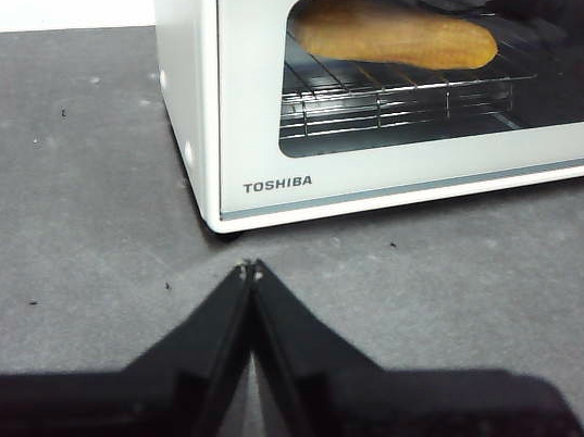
Query: How far am I from the oven, measured at the fingertips? Round it.
Result: 24 cm.
